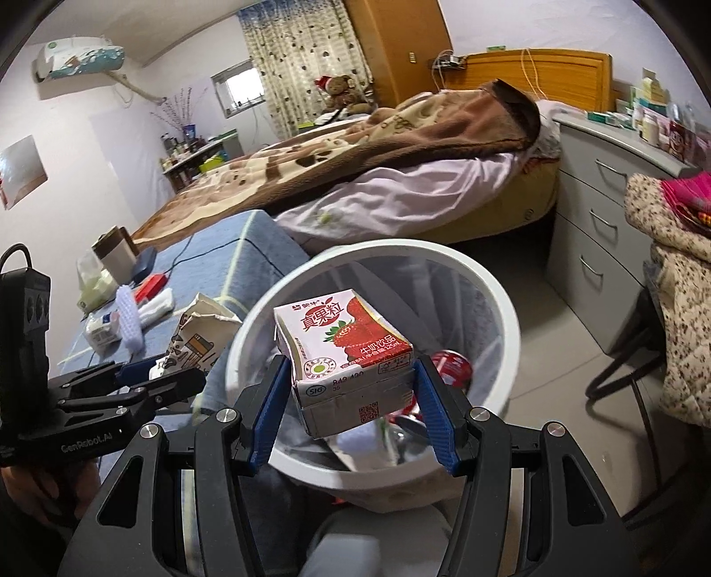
The span of the strawberry milk carton @ x=351, y=363 from edge to edge is 5 centimetres.
The camera sees the strawberry milk carton @ x=351, y=363 at a depth of 10 centimetres.
In this image, the depth of the white trash bin @ x=438, y=295 is roughly 28 centimetres.
